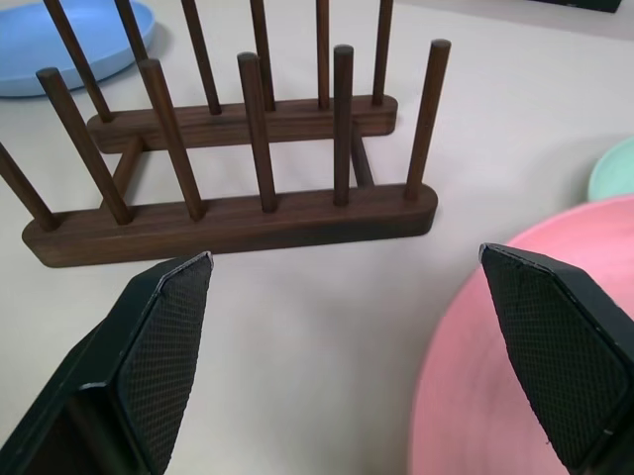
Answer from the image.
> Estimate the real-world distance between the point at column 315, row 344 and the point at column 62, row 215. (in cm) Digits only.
14.8
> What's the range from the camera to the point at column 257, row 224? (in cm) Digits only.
19.9
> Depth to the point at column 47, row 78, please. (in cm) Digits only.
14.5
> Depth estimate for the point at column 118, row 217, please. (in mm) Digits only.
195
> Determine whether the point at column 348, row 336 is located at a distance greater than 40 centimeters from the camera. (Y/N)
N.
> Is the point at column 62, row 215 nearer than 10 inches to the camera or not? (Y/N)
Y.
